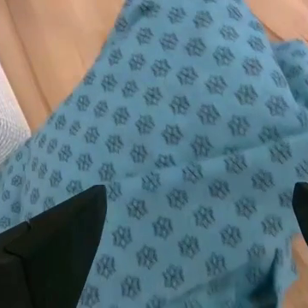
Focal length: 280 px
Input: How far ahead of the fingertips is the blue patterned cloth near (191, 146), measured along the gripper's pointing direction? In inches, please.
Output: 1.8
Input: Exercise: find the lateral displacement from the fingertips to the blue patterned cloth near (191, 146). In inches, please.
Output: 0.2 left
